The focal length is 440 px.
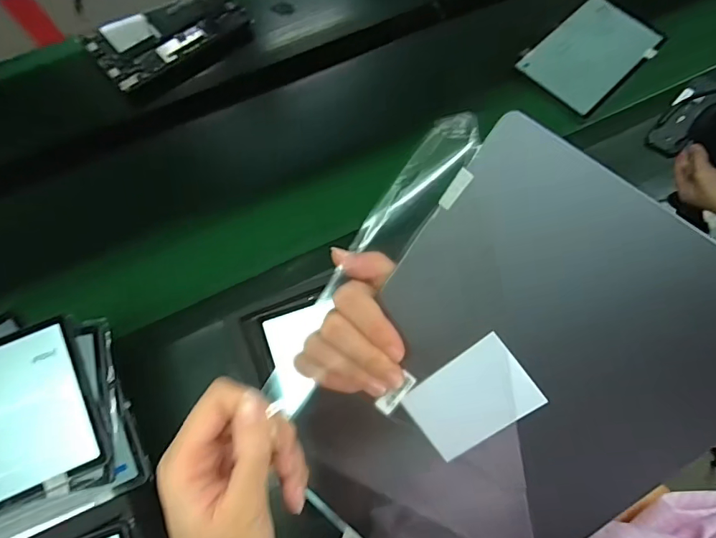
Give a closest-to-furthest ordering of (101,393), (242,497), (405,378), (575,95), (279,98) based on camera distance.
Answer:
1. (242,497)
2. (405,378)
3. (101,393)
4. (575,95)
5. (279,98)

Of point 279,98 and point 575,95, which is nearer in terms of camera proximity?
point 575,95

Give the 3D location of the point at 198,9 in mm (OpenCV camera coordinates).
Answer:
(-297, -474, 875)

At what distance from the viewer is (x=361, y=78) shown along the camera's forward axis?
3.297 feet

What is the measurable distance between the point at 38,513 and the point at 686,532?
555mm

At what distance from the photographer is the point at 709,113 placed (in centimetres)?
61.4

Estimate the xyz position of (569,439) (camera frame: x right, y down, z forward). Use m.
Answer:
(0.118, 0.096, 0.239)

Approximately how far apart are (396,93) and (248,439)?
0.955 m

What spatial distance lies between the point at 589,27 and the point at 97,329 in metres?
0.976

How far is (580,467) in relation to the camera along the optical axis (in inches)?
9.24

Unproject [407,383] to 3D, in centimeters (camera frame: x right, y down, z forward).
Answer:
(2.8, 6.6, 24.6)

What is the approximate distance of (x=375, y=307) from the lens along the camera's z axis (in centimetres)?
24.0

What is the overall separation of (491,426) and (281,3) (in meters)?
0.892

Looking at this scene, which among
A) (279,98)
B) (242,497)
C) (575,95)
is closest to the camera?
(242,497)

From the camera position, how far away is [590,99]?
0.805 meters

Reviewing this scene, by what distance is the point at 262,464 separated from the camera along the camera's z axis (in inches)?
7.95

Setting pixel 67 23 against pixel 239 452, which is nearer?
pixel 239 452

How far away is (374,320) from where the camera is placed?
23.9 cm

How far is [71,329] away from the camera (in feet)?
1.555

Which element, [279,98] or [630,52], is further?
[279,98]

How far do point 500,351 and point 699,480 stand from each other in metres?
1.324

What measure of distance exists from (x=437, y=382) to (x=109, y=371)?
0.395m

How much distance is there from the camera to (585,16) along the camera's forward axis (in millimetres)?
898
